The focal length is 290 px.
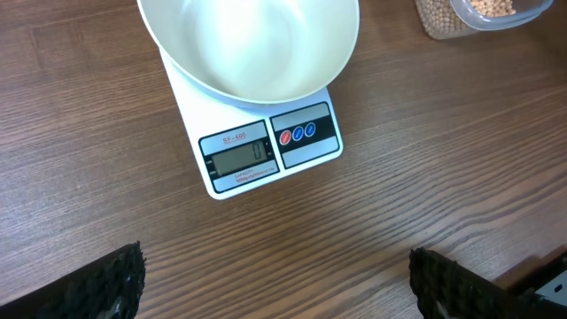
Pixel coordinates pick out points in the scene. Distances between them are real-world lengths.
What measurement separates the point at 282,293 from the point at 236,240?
7.4cm

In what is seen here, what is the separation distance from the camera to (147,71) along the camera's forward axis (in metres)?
0.282

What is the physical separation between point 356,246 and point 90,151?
287mm

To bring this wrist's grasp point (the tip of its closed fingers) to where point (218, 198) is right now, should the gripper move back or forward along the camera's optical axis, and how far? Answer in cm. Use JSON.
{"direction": "forward", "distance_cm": 18.1}

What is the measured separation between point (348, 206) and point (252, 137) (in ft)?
0.445

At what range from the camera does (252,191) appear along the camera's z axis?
29.9cm

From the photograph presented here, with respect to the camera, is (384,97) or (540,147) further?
(540,147)

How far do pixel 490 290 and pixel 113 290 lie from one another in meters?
0.097

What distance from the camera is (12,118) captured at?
0.247m

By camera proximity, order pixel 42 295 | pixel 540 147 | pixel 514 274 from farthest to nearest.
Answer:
pixel 540 147 > pixel 514 274 > pixel 42 295

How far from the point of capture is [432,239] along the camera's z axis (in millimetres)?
355

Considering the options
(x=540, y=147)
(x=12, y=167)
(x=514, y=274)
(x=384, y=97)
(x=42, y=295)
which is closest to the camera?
(x=42, y=295)

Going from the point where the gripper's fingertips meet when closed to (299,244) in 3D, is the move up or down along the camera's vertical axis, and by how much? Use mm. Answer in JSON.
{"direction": "down", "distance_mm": 56}

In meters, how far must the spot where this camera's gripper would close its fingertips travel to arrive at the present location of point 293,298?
0.233

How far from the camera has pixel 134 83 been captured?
27.7 cm

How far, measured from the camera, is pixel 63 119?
257mm

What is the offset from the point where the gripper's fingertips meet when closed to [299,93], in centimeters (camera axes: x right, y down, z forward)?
(1.3, -8.9, 14.3)

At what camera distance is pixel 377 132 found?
0.349 metres

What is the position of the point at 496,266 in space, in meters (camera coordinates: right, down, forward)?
(0.282, 0.141, 0.379)

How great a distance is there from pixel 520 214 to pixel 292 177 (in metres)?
0.340

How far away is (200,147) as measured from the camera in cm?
26.9

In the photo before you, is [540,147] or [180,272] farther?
[540,147]

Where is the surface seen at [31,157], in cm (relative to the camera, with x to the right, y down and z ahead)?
(-22.1, -0.3, 24.8)

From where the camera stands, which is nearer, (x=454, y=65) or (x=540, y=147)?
(x=454, y=65)

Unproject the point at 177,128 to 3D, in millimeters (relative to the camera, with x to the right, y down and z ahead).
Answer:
(-106, -32, 284)

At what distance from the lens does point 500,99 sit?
41.3cm

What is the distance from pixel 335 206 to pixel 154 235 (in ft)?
0.617
